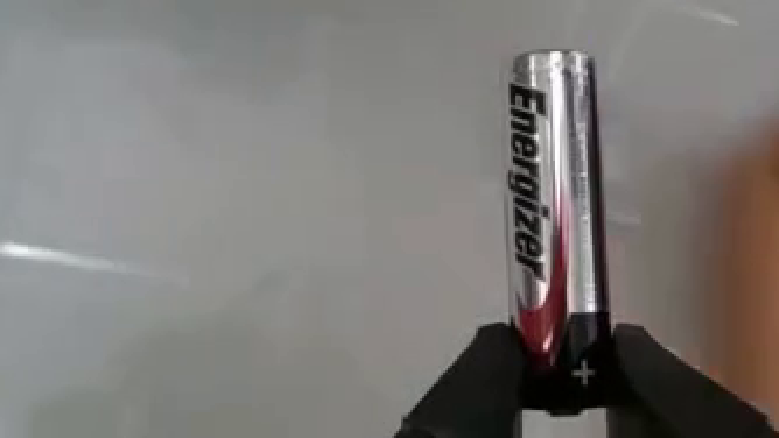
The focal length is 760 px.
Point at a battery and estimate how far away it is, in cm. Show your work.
Pixel: (556, 203)
Opposite edges: (544, 51), (566, 411)
Apparent span = √((566 − 544)² + (411 − 51)²) = 361 px
Actual span ≈ 5.0 cm
Distance from the camera = focal length × actual span / apparent span = 760 × 5.0 / 361 = 10.5 cm
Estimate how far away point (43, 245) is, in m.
0.192
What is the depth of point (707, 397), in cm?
8.1
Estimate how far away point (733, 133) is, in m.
0.272
